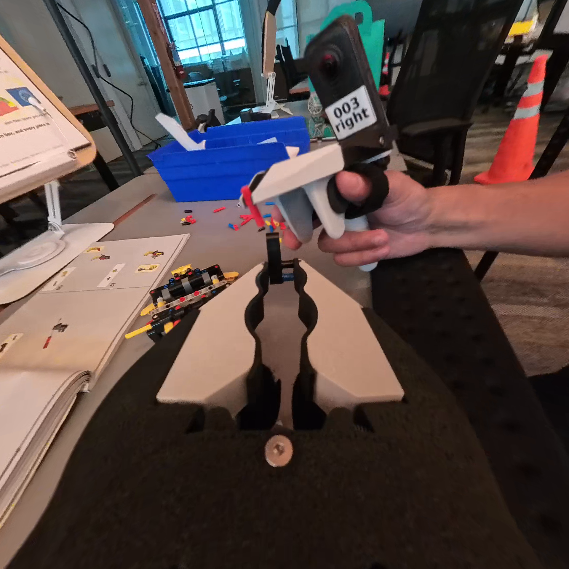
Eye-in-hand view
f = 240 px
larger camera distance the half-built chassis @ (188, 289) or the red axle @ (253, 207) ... The half-built chassis
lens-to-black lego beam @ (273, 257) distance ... 14.2 cm
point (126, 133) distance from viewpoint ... 422.3 cm
